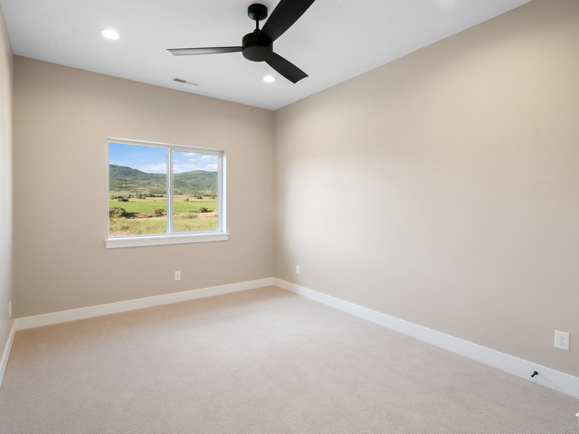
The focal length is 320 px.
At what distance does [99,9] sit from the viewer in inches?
89.9

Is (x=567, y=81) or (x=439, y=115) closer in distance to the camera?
(x=567, y=81)

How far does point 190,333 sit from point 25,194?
210cm

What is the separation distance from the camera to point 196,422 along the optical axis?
1.77 metres

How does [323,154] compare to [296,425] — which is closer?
[296,425]

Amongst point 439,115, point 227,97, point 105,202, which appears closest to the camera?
point 439,115

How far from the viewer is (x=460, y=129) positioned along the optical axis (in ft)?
8.83

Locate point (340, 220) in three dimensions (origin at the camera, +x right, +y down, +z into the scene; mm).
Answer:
(598, 44, 3757)

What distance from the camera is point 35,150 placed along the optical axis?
3.04 metres

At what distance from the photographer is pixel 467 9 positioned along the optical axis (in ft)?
7.73

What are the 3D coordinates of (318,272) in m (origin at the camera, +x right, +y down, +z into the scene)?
(0.36, 0.71, 4.09)

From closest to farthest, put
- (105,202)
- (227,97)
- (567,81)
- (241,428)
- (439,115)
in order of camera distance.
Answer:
1. (241,428)
2. (567,81)
3. (439,115)
4. (105,202)
5. (227,97)

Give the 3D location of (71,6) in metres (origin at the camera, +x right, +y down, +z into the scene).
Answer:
(-1.57, -1.52, 2.24)

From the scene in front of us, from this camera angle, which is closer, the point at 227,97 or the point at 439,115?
the point at 439,115

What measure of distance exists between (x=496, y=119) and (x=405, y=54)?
42.7 inches

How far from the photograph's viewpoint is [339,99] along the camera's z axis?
3740mm

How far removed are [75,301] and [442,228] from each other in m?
3.70

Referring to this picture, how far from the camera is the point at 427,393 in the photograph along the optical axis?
2124 millimetres

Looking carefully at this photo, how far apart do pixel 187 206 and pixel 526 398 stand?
3.80 metres

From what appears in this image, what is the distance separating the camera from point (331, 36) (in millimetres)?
2702

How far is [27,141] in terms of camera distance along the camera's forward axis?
9.83 ft

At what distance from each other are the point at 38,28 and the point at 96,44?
0.41 meters

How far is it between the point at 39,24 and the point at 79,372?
8.87 ft
